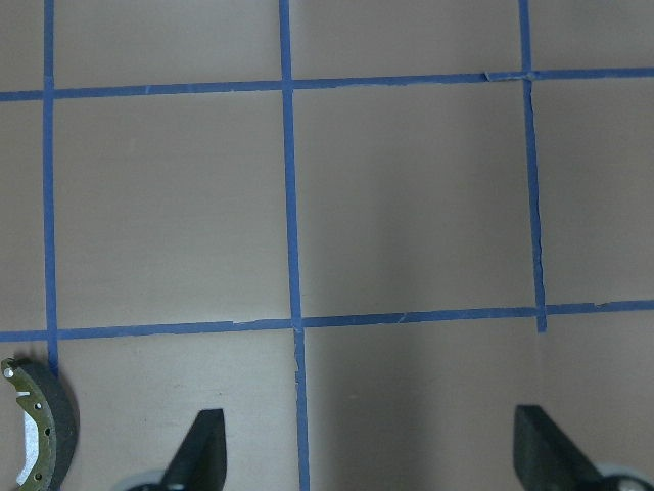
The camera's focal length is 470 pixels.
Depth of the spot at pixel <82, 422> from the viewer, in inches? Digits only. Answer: 18.2
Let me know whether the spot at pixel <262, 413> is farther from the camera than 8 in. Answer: yes
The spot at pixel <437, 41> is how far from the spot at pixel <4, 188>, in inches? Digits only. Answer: 18.2
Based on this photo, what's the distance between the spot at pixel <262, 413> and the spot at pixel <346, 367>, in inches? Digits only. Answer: 3.7
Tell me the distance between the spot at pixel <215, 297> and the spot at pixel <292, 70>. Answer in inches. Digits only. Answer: 9.5
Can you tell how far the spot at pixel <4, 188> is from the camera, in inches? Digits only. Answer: 18.6
